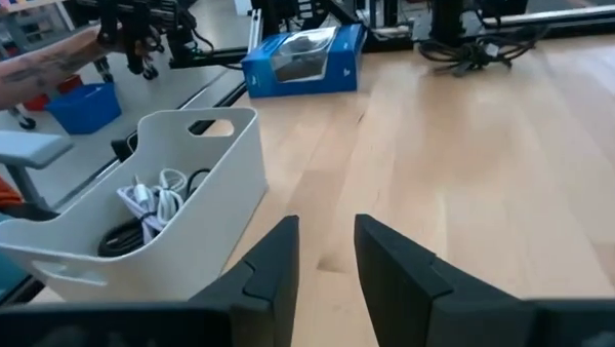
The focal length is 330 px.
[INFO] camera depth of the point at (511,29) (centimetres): 60.3
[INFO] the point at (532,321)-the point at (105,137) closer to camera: point at (532,321)
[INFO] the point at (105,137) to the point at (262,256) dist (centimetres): 292.3
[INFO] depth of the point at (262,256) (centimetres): 7.3
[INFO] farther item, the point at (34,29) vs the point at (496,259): point at (34,29)
